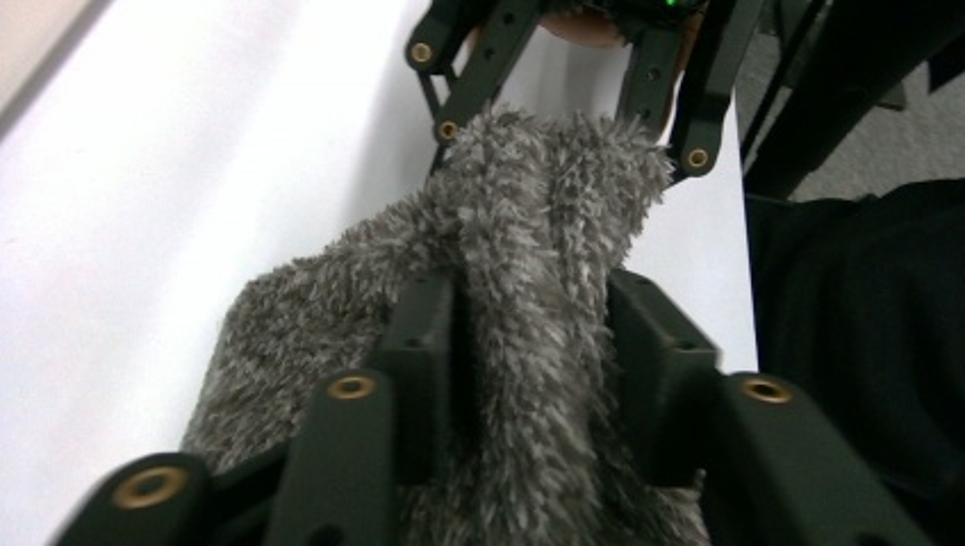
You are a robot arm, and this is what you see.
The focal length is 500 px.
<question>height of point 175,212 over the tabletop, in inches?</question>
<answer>0.0 inches.</answer>
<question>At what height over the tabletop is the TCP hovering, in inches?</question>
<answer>2.9 inches.</answer>
